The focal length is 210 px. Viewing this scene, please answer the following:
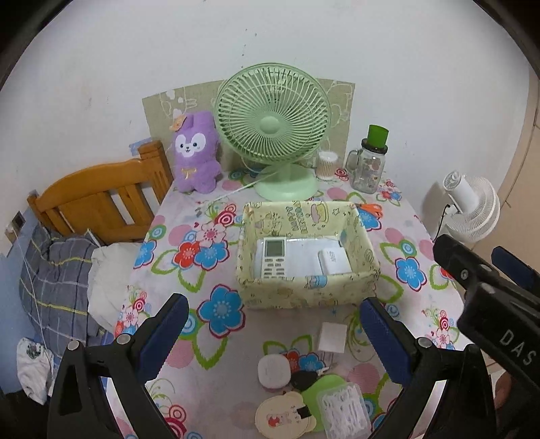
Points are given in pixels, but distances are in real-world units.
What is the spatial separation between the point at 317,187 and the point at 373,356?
429 mm

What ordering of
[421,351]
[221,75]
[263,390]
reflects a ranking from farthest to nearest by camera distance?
[221,75] > [263,390] > [421,351]

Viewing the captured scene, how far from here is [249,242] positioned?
33.2 cm

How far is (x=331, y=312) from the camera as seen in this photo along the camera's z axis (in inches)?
12.50

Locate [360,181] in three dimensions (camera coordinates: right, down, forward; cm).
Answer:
(23.8, -14.7, 51.3)

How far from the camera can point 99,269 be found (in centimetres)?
43.8

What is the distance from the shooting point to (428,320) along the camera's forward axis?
0.28m

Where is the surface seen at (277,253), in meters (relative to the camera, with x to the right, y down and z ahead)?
(0.009, 0.031, 0.369)

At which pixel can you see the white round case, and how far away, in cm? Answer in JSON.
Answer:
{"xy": [274, 370], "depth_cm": 24.3}

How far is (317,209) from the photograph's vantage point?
35.9 centimetres

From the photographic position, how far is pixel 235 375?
252 mm

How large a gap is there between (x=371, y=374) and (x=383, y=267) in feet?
0.69

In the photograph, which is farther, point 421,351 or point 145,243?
point 145,243

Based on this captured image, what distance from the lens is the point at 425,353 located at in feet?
0.18

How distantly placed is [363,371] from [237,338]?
205 millimetres

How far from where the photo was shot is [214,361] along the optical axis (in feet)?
0.88

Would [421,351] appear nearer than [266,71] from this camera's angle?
Yes

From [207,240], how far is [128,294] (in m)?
0.21
